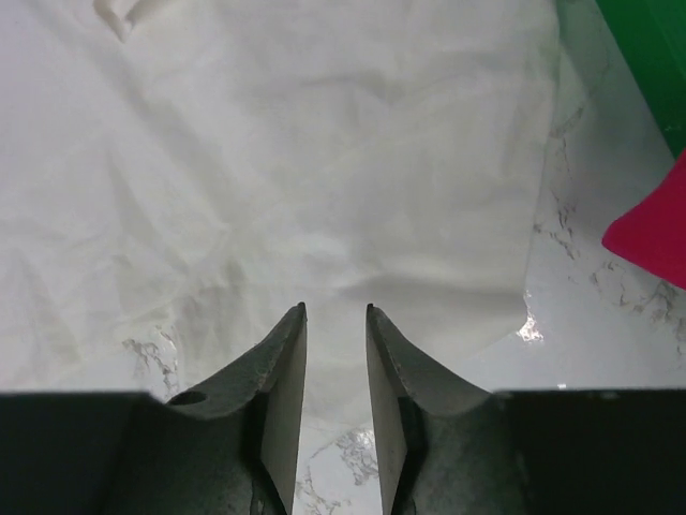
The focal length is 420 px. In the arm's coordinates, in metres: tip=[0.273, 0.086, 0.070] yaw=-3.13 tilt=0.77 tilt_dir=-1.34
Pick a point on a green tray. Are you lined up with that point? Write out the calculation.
Green tray: at (649, 34)
Spot straight below the gripper: (360, 286)
Offset right in the picture ~ 0.110 m
Offset up in the picture ~ 0.101 m
Picture right, in the arm's axes = (cos(yaw), sin(yaw)) = (cos(-3.13), sin(-3.13)) = (-1.000, -0.012)
Picture up, in the arm's axes = (-sin(yaw), cos(yaw)) = (0.012, -1.000)
Move = offset right * picture right + offset up * picture up = 0.110 * (-1.000, -0.012) + 0.101 * (0.012, -1.000) = (-0.109, -0.102) m
Goal = tip + move = (0.273, 0.086) + (-0.109, -0.102) = (0.164, -0.016) m
Distance to move = sqrt((-0.109)**2 + (-0.102)**2) = 0.149 m
Lined up (within 0.02 m)? 0.149 >= 0.02, so no
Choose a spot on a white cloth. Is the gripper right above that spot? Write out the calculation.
White cloth: at (239, 161)
Spot straight below the gripper: (360, 286)
Offset right in the picture ~ -0.059 m
Offset up in the picture ~ 0.062 m
Picture right, in the arm's axes = (cos(yaw), sin(yaw)) = (cos(-3.13), sin(-3.13)) = (-1.000, -0.012)
Picture up, in the arm's axes = (-sin(yaw), cos(yaw)) = (0.012, -1.000)
Move = offset right * picture right + offset up * picture up = -0.059 * (-1.000, -0.012) + 0.062 * (0.012, -1.000) = (0.060, -0.061) m
Goal = tip + move = (0.273, 0.086) + (0.060, -0.061) = (0.333, 0.025) m
Distance to move = sqrt(0.060**2 + (-0.061)**2) = 0.086 m
Lined up (within 0.02 m)? 0.086 >= 0.02, so no
